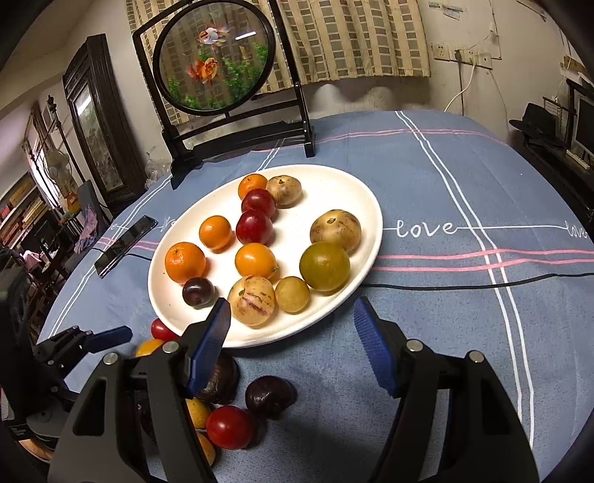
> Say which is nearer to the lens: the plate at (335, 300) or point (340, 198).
The plate at (335, 300)
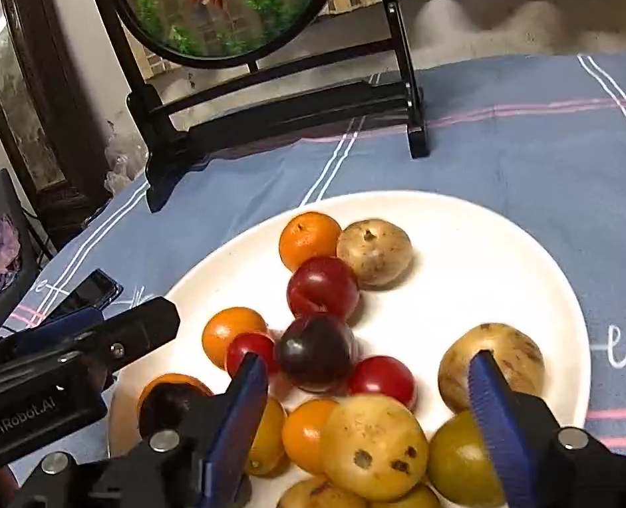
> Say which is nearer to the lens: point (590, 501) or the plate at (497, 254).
Point (590, 501)
